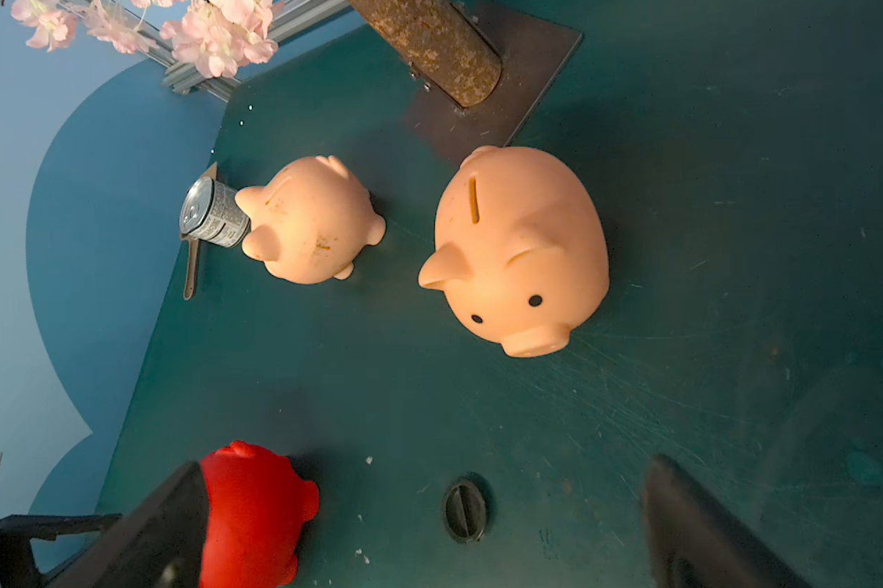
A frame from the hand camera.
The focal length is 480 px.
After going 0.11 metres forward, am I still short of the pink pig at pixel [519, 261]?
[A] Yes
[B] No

A

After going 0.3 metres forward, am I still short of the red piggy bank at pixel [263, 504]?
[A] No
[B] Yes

A

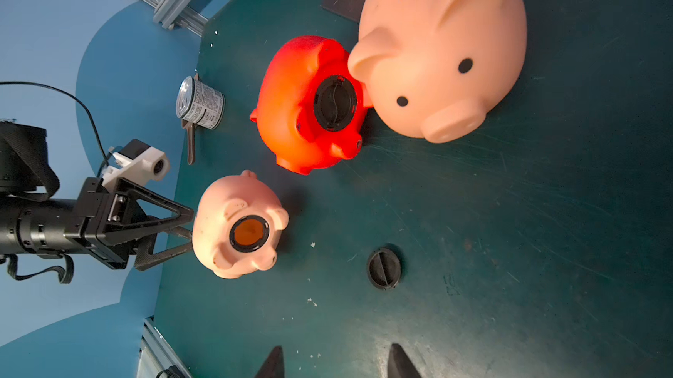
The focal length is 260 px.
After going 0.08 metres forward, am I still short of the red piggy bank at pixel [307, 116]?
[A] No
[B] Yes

B

